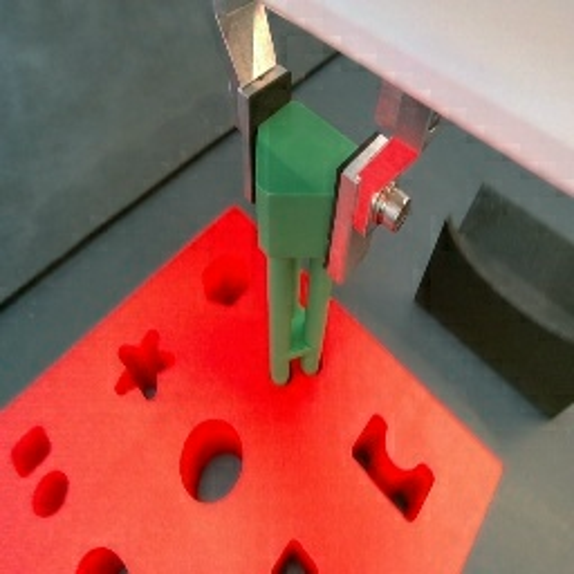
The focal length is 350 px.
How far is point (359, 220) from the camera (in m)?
0.115
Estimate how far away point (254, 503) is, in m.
0.184
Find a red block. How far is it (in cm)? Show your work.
Pixel: (158, 460)
Opposite edges: (23, 391), (427, 391)
Span in pixels = 427 − 23 = 404 px
Physical span ≈ 24.6 cm
Distance from the camera = focal length × physical span ÷ span in pixels = 350 × 24.6 ÷ 404 = 21.3 cm
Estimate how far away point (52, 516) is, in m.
0.182
